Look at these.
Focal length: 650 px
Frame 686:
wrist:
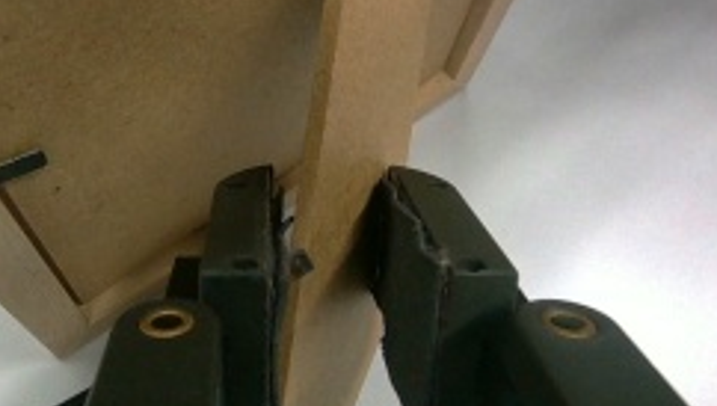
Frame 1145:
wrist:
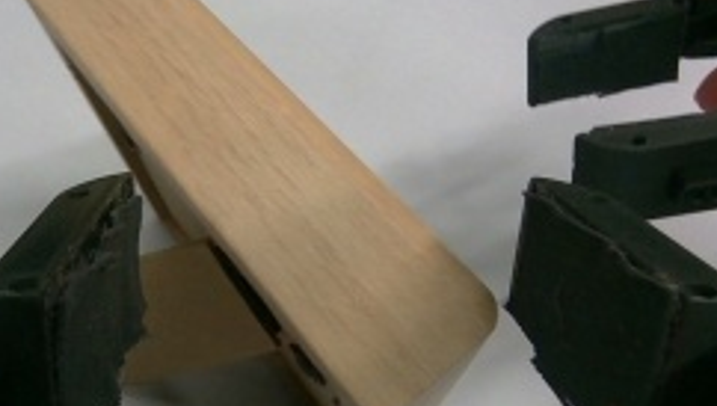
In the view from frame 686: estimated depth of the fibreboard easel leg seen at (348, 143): 3.2 inches
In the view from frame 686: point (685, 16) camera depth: 7.9 inches
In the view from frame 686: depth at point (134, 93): 3.5 inches
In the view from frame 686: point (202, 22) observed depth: 3.5 inches
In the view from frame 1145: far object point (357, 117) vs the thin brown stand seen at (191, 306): Point (357, 117)
